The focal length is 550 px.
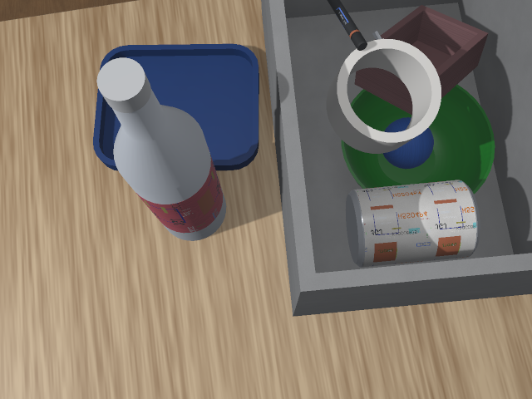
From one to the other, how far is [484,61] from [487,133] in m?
0.10

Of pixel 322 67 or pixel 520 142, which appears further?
pixel 322 67

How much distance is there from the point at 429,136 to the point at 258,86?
0.21 m

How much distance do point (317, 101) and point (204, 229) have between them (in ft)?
0.69

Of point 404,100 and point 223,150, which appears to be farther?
point 223,150

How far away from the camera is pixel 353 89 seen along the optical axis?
2.181ft

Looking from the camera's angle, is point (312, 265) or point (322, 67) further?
point (322, 67)

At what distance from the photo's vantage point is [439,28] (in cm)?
60.8

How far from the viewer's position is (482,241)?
609 mm

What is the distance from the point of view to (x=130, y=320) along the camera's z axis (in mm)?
596

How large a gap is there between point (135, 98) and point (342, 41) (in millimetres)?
408

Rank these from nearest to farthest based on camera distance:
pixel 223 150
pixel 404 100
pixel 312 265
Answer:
1. pixel 312 265
2. pixel 404 100
3. pixel 223 150

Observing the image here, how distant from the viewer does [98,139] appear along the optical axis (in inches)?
25.11

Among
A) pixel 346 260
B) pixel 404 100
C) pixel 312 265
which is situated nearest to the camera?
pixel 312 265

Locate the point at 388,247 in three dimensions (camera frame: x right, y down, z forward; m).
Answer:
(0.110, 0.043, 0.492)

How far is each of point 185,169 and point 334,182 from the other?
0.24 metres

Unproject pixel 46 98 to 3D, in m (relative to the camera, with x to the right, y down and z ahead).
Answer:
(-0.269, -0.124, 0.674)

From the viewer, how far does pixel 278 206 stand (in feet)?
2.06

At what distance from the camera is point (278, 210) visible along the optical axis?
24.69 inches

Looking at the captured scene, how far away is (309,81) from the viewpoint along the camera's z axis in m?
0.67

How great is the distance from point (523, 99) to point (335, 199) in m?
0.22

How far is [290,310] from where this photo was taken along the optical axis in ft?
1.95

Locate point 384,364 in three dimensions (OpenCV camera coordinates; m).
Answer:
(0.124, 0.173, 0.577)
